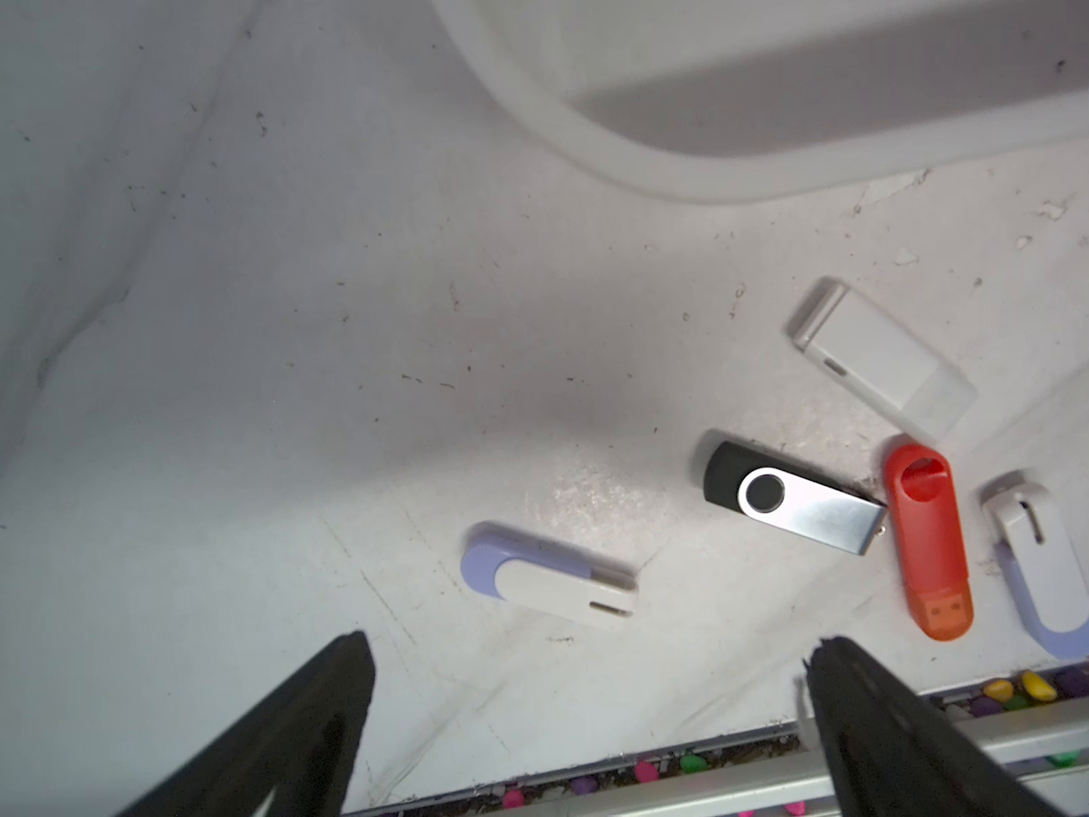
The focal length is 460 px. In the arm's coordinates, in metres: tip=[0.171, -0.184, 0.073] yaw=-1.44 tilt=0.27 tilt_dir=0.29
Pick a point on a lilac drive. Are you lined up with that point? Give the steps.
Lilac drive: at (549, 585)
Going straight down, the gripper lands at: (608, 524)
Offset right in the picture ≈ -0.020 m
Offset up in the picture ≈ -0.019 m
Picture right, in the arm's axes = (cos(yaw), sin(yaw)) = (cos(-1.44), sin(-1.44)) = (0.130, -0.991)
Picture up, in the arm's axes = (-sin(yaw), cos(yaw)) = (0.991, 0.130)
Move = offset right * picture right + offset up * picture up = -0.020 * (0.130, -0.991) + (-0.019) * (0.991, 0.130) = (-0.021, 0.017) m
New position = tip + move = (0.171, -0.184) + (-0.021, 0.017) = (0.150, -0.167) m
Length of the move = sqrt((-0.021)^2 + 0.017^2) = 0.027 m
Lined up (within 0.02 m)? 0.027 >= 0.02, so no
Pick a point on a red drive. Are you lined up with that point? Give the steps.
Red drive: at (927, 540)
Going straight down, the gripper lands at: (608, 524)
Offset right in the picture ≈ 0.100 m
Offset up in the picture ≈ 0.000 m
Picture right, in the arm's axes = (cos(yaw), sin(yaw)) = (cos(-1.44), sin(-1.44)) = (0.130, -0.991)
Picture up, in the arm's axes = (-sin(yaw), cos(yaw)) = (0.991, 0.130)
Move = offset right * picture right + offset up * picture up = 0.100 * (0.130, -0.991) + 0.000 * (0.991, 0.130) = (0.013, -0.099) m
New position = tip + move = (0.171, -0.184) + (0.013, -0.099) = (0.184, -0.283) m
Length of the move = sqrt(0.013^2 + (-0.099)^2) = 0.100 m
Lined up (within 0.02 m)? 0.100 >= 0.02, so no
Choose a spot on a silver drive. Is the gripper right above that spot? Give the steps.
Silver drive: at (792, 506)
Going straight down, the gripper lands at: (608, 524)
Offset right in the picture ≈ 0.057 m
Offset up in the picture ≈ 0.011 m
Picture right, in the arm's axes = (cos(yaw), sin(yaw)) = (cos(-1.44), sin(-1.44)) = (0.130, -0.991)
Picture up, in the arm's axes = (-sin(yaw), cos(yaw)) = (0.991, 0.130)
Move = offset right * picture right + offset up * picture up = 0.057 * (0.130, -0.991) + 0.011 * (0.991, 0.130) = (0.018, -0.055) m
New position = tip + move = (0.171, -0.184) + (0.018, -0.055) = (0.189, -0.239) m
Length of the move = sqrt(0.018^2 + (-0.055)^2) = 0.058 m
Lined up (within 0.02 m)? 0.058 >= 0.02, so no
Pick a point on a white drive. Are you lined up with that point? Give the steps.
White drive: at (880, 361)
Going straight down, the gripper lands at: (608, 524)
Offset right in the picture ≈ 0.078 m
Offset up in the picture ≈ 0.052 m
Picture right, in the arm's axes = (cos(yaw), sin(yaw)) = (cos(-1.44), sin(-1.44)) = (0.130, -0.991)
Picture up, in the arm's axes = (-sin(yaw), cos(yaw)) = (0.991, 0.130)
Move = offset right * picture right + offset up * picture up = 0.078 * (0.130, -0.991) + 0.052 * (0.991, 0.130) = (0.062, -0.071) m
New position = tip + move = (0.171, -0.184) + (0.062, -0.071) = (0.233, -0.255) m
Length of the move = sqrt(0.062^2 + (-0.071)^2) = 0.094 m
Lined up (within 0.02 m)? 0.094 >= 0.02, so no
